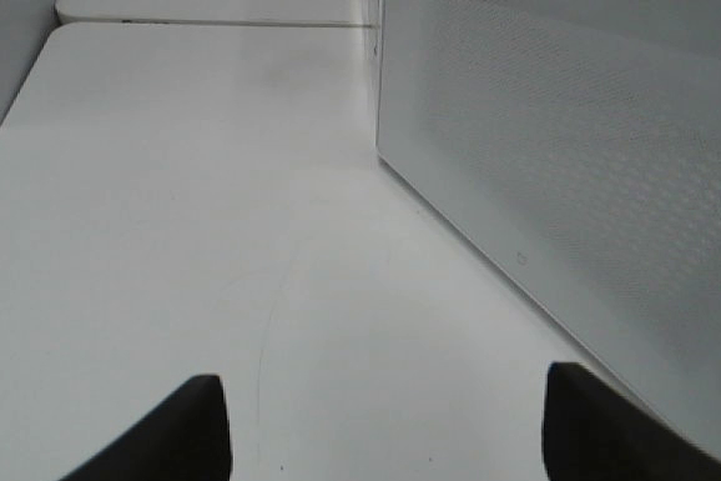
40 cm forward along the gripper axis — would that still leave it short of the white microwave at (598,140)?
No

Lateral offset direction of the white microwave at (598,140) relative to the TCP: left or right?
Right

